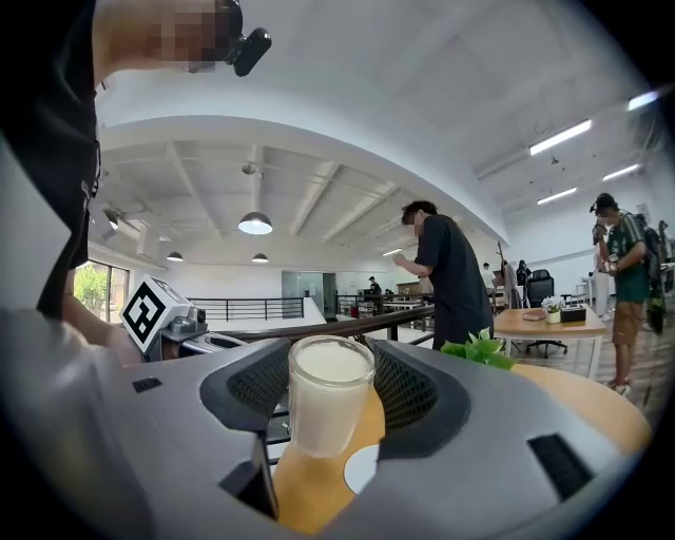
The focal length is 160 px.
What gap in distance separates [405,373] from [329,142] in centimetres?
127.5

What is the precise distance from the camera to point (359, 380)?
0.074 meters

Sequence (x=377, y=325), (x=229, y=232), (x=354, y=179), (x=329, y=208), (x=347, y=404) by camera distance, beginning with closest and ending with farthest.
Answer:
(x=347, y=404) → (x=377, y=325) → (x=354, y=179) → (x=329, y=208) → (x=229, y=232)

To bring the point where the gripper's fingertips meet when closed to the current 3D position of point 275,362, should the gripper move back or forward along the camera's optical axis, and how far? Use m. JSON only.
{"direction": "back", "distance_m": 0.031}

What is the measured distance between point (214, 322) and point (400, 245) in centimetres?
773.4

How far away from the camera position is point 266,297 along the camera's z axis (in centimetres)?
572.8

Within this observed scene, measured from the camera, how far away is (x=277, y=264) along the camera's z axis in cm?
597.6

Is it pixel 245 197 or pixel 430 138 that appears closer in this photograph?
pixel 430 138

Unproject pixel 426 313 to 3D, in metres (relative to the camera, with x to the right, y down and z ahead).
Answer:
(0.667, 0.348, 1.041)

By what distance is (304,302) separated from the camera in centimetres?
621.4

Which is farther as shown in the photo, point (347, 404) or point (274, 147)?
point (274, 147)

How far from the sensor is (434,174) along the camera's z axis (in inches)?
58.99

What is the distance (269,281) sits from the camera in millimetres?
5839

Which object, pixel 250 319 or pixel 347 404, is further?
pixel 250 319

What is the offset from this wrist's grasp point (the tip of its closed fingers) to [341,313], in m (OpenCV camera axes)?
(0.261, 1.892, 6.213)

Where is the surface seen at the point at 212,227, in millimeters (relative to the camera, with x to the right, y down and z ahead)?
(-4131, -1311, 4527)

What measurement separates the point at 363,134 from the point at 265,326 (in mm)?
5688

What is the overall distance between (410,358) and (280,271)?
20.889 feet

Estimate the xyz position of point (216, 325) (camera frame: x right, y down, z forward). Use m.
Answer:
(-4.082, 2.052, 4.578)

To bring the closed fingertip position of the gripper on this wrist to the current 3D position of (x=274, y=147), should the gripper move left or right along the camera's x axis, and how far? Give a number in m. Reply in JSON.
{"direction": "left", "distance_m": 0.419}

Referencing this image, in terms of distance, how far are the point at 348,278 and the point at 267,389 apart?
21.699 ft

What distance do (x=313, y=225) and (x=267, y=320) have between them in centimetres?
386.9

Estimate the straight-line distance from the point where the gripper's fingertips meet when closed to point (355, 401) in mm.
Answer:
45

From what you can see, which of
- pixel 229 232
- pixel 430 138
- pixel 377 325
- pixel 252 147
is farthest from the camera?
pixel 229 232

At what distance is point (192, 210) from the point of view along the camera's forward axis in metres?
3.532

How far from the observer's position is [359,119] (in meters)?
1.160

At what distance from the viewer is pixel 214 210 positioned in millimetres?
3860
